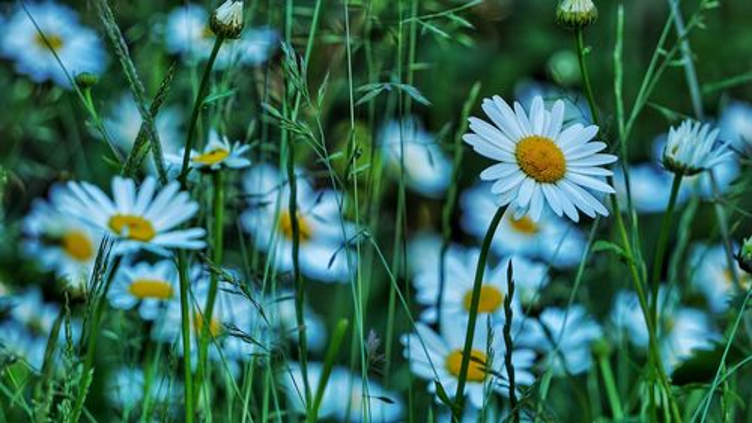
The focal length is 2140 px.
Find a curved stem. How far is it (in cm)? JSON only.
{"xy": [212, 276], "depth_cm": 71.5}
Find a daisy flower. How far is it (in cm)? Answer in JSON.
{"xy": [540, 160], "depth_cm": 66.1}
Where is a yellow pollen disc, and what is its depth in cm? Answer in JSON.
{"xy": [540, 158], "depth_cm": 66.1}
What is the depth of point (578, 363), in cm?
95.3
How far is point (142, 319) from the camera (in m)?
0.830
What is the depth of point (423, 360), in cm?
77.6
